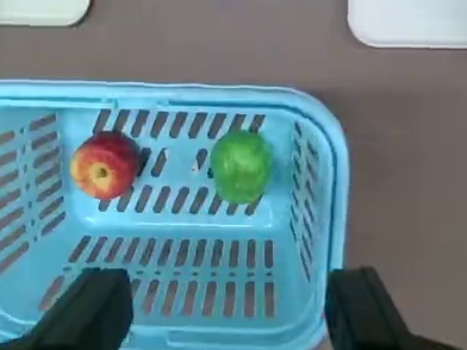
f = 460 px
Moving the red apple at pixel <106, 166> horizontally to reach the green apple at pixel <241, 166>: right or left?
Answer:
Right.
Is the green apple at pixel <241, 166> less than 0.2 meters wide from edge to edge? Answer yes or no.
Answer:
Yes.
